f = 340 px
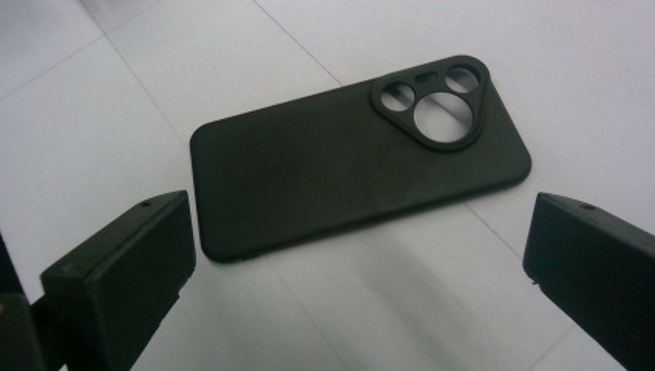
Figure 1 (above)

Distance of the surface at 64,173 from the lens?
approximately 0.19 meters
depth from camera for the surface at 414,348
approximately 0.15 meters
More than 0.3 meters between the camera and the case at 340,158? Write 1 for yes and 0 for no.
0
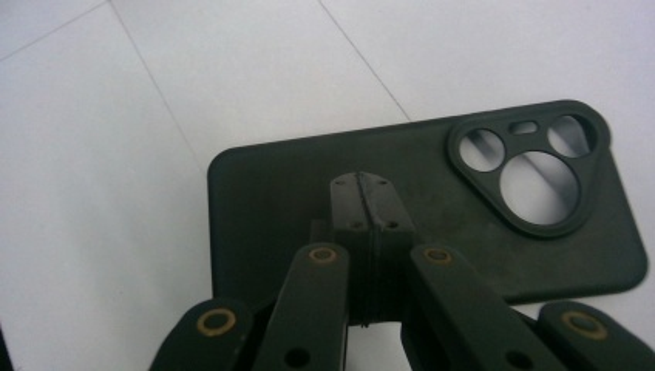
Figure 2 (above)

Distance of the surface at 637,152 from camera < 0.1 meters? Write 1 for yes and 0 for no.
0
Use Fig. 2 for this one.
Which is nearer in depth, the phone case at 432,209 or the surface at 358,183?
the surface at 358,183
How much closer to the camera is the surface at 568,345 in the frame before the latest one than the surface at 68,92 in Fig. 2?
0.03 meters
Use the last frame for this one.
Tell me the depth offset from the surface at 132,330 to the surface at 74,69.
approximately 0.03 meters
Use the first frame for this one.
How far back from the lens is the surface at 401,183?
approximately 0.16 meters
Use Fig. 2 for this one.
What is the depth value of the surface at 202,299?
approximately 0.14 meters
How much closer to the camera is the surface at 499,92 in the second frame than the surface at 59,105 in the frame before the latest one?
0.06 meters
